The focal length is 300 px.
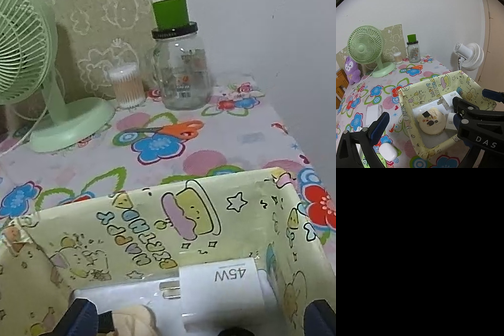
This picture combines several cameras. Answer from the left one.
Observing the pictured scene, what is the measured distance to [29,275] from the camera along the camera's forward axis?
193mm

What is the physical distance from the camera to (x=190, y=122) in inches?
18.23

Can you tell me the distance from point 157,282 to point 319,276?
143 millimetres

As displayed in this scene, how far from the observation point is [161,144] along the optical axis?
42.7 centimetres

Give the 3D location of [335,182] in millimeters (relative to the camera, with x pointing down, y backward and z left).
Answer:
(26, -782, -477)

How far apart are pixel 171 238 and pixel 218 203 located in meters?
0.042

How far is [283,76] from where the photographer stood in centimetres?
61.7

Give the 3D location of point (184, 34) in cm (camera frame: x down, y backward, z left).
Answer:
(-20.4, -43.3, -2.0)

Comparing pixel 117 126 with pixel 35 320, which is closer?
pixel 35 320

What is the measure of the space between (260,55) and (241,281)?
53.1cm

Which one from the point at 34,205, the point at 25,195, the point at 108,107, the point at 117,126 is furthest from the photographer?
the point at 108,107

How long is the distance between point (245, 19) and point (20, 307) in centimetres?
59.8

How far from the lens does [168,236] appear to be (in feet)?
0.668

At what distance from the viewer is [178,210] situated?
0.193 metres

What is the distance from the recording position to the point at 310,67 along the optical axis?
59.9 cm

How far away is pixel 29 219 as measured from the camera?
19.6 cm

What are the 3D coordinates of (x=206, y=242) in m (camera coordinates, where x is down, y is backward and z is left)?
(0.052, -0.206, -0.027)

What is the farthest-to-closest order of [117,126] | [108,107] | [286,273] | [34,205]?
[108,107]
[117,126]
[34,205]
[286,273]

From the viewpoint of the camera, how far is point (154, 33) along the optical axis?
0.447 metres

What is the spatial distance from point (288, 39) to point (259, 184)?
1.687ft

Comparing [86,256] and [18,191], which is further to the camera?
[18,191]

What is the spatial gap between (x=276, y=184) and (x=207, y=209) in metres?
0.046

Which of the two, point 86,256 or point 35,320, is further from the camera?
point 86,256
